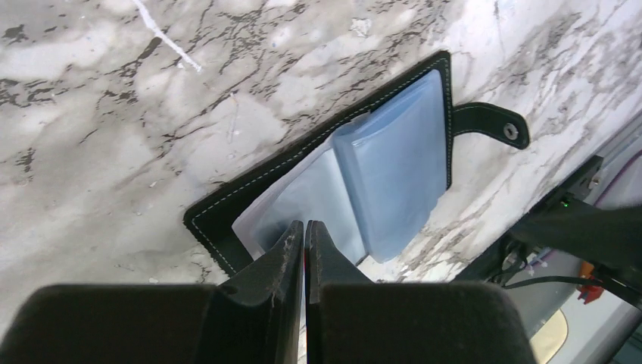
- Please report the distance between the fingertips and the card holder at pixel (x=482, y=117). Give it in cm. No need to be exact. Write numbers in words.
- twelve centimetres
